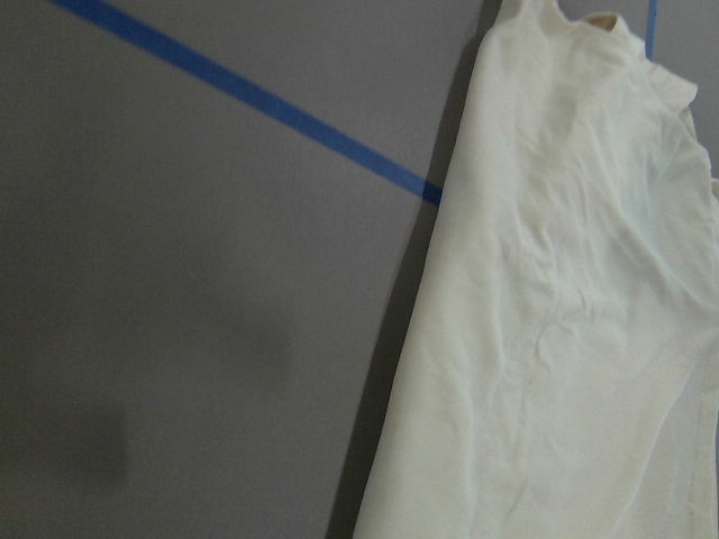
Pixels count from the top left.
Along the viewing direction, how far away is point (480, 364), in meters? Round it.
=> About 0.24 meters
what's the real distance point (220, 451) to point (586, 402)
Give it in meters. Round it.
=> About 0.21 meters
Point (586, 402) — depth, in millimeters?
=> About 293 millimeters
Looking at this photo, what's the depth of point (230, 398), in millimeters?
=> About 186 millimeters
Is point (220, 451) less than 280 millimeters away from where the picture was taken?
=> Yes
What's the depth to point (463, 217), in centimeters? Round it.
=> About 24 centimeters
